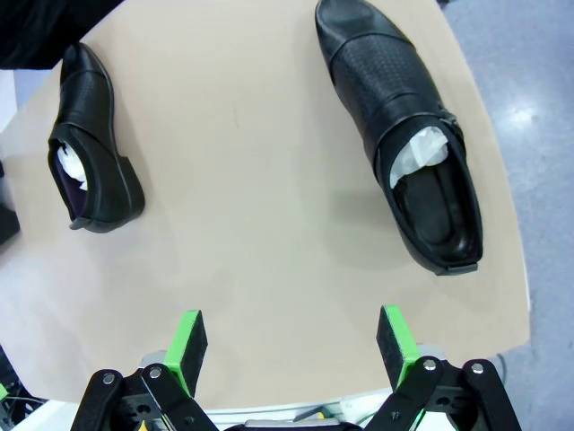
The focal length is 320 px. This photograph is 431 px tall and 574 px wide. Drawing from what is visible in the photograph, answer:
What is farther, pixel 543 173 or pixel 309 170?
pixel 543 173

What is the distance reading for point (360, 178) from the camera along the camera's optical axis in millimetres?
313

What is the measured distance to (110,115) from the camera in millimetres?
350

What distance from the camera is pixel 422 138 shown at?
0.708 ft

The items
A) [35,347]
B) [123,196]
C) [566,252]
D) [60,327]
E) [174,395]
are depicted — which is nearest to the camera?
[174,395]

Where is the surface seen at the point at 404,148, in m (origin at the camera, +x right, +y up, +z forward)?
(0.081, 0.051, 0.213)

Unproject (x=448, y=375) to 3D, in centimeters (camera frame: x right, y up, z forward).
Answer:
(5.1, -4.9, 8.7)

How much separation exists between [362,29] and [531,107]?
3.750ft

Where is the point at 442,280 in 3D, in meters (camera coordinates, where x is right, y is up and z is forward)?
(0.163, -0.062, 0.314)

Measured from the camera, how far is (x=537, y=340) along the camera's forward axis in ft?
3.588

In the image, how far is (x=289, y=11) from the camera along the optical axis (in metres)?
0.292

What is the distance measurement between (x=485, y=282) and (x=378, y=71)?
0.240 metres

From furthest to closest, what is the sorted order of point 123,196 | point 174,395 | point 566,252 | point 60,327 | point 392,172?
point 566,252
point 60,327
point 123,196
point 392,172
point 174,395

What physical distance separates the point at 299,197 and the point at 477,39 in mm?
1150

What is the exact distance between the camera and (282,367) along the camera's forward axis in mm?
383

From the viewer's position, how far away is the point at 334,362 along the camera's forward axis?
36.4 centimetres

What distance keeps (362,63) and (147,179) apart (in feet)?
0.913

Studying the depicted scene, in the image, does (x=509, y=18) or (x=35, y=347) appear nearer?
(x=35, y=347)

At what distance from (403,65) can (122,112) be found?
33.1 cm

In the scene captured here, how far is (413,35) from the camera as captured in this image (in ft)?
0.883

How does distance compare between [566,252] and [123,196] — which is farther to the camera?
[566,252]

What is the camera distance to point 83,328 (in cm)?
47.3

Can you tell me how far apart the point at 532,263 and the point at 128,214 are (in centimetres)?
138.4
